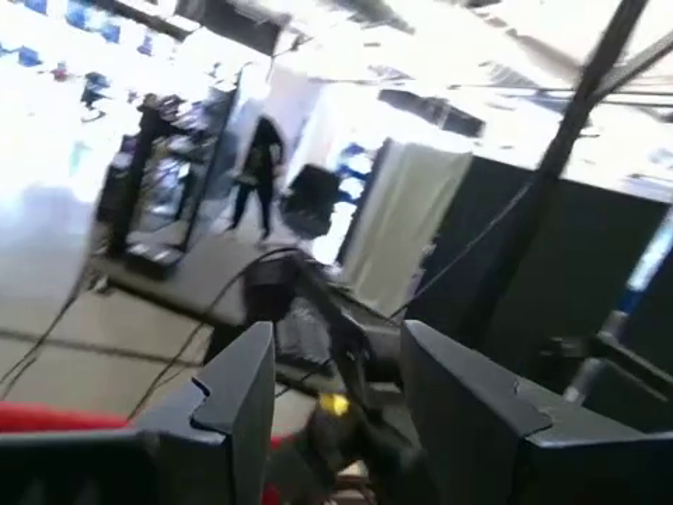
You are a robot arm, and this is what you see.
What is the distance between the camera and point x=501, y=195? Roughly 354.8 centimeters
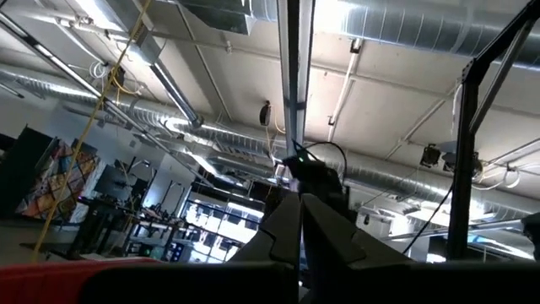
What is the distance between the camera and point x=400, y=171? Roughly 389.5 centimeters
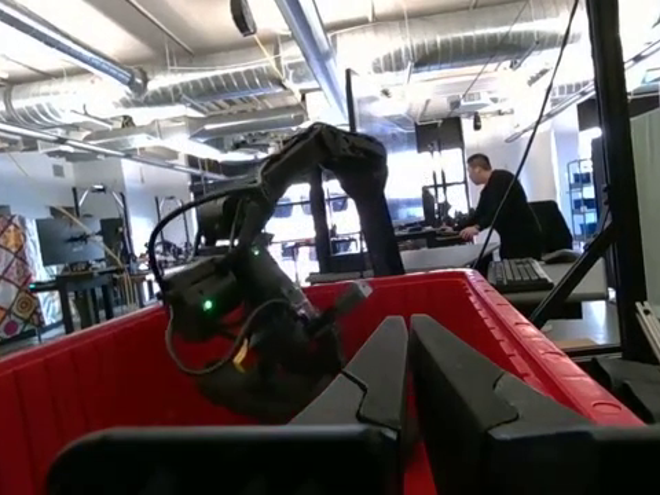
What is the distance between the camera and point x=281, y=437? Roughly 3.5 centimeters
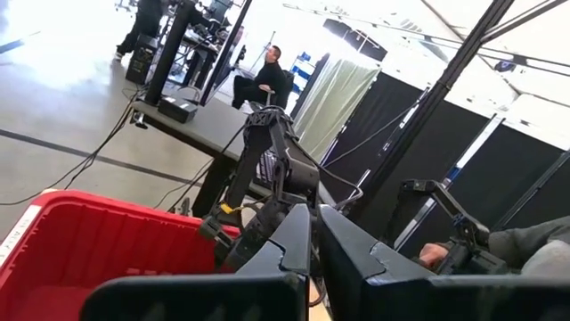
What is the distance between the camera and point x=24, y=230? Roughly 39.6 centimeters
